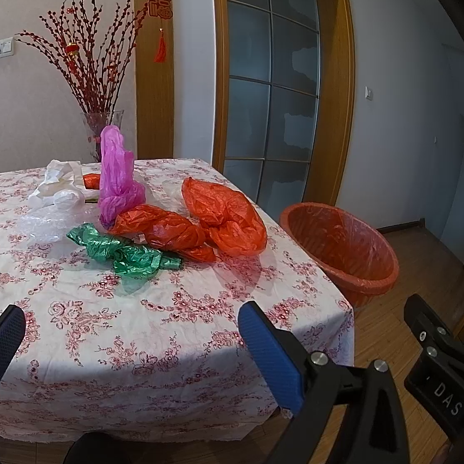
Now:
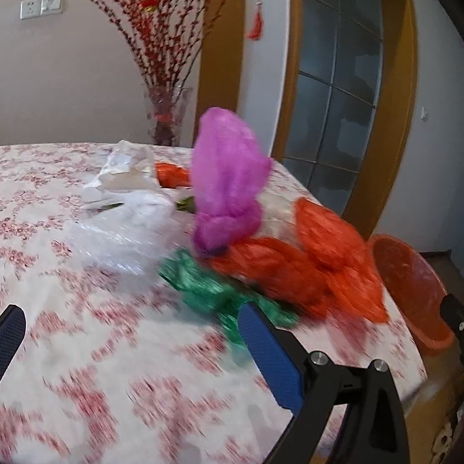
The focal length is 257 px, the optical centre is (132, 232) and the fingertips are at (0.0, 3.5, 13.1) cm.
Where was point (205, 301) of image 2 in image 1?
[97, 251]
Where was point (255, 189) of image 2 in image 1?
[124, 174]
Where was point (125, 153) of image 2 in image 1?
[55, 168]
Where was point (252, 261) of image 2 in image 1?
[130, 221]
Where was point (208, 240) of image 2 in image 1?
[105, 215]
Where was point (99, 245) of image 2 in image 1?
[33, 227]
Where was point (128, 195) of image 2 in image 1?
[54, 195]
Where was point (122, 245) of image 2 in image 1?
[46, 224]
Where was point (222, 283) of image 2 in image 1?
[113, 240]
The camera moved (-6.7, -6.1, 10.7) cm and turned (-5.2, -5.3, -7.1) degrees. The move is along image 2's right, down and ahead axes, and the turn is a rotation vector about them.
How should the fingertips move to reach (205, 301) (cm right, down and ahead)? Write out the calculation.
Same point in image 1: (97, 251)
Lens distortion: small
Corrected for the turn = (97, 251) rotated by (5.2, 5.3, 7.1) degrees = (120, 225)
Parallax in x = 120 - 205 = -85 px
Pixels from centre = 120 - 132 = -12 px
Depth = (focal length * move right - pixels from centre * move ahead) / parallax = (257 * (-6.7) - (-12) * 10.7) / (-85) = (-1721.9 - (-128.4)) / (-85) = -1593.5 / (-85) = 18.7 cm
Right of the camera: about 5.6 cm
Down from the camera: about 5.3 cm
From the fingertips = (right, down, depth) - fingertips = (5.6, 5.3, 18.7) - (0.0, 3.5, 13.1) = (5.6, 1.8, 5.6) cm
Is that point where the fingertips would close? no
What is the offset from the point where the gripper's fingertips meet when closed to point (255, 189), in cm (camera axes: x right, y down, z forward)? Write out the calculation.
Same point in image 1: (124, 174)
Lens distortion: too large to triangulate
Estimated depth: about 17.9 cm
Right of the camera: about 9.4 cm
Down from the camera: about -3.3 cm
From the fingertips = (right, down, depth) - fingertips = (9.4, -3.3, 17.9) - (0.0, 3.5, 13.1) = (9.4, -6.8, 4.8) cm
Is that point where the fingertips would close? no
